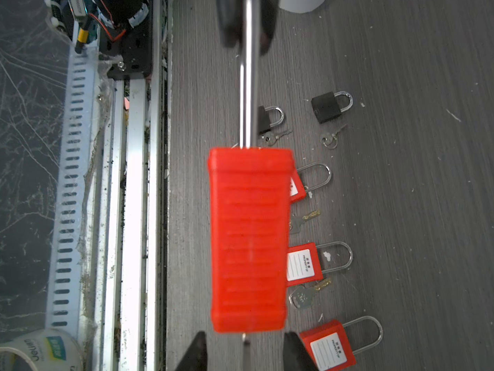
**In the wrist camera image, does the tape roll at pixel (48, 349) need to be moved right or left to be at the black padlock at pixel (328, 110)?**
Right

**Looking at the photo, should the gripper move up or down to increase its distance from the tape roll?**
Up

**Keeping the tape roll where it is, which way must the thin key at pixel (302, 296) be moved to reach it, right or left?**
Left

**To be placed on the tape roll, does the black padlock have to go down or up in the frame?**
Down

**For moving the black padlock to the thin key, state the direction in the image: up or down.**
Down

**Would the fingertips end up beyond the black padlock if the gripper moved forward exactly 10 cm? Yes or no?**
No

